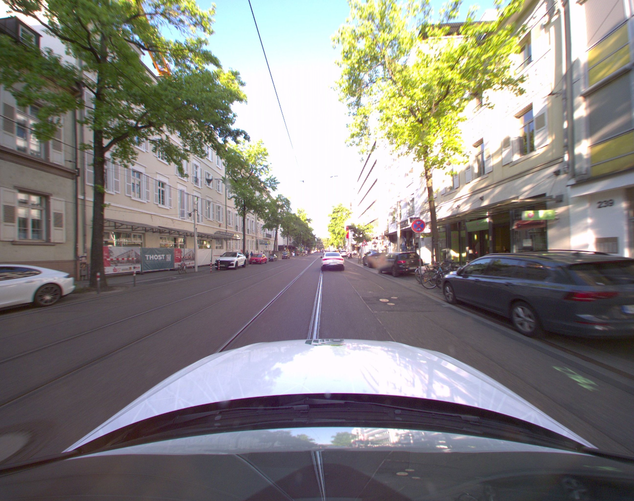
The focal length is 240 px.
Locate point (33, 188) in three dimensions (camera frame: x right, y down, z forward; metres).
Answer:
(-14.11, -2.92, 11.64)

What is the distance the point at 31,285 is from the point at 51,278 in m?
0.56

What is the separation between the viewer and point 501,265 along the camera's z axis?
16.3 ft

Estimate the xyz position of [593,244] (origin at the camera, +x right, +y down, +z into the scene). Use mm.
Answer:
(8979, -157, 7827)

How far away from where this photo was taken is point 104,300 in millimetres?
8356

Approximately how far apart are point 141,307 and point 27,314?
3.15m

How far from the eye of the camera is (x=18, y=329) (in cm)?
513

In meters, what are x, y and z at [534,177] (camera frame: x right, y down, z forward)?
(8.76, -2.91, 9.74)

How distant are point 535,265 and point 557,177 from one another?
7375 mm

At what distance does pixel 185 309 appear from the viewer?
644cm

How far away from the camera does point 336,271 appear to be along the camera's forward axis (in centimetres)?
1756

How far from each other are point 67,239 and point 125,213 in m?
4.35

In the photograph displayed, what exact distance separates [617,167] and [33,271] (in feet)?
59.4

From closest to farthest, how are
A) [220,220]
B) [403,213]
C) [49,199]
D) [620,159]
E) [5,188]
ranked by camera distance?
[620,159], [5,188], [49,199], [403,213], [220,220]

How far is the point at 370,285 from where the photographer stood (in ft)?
33.9

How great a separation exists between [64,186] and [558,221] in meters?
23.5

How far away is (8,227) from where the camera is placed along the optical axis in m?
10.7

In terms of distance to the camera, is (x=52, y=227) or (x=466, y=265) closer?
(x=466, y=265)

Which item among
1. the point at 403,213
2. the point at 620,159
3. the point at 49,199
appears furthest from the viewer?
the point at 403,213

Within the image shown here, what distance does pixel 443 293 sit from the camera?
7518mm

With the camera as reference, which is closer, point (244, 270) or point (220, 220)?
point (244, 270)

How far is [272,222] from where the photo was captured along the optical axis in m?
44.6

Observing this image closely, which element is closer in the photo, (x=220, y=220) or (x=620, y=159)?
(x=620, y=159)
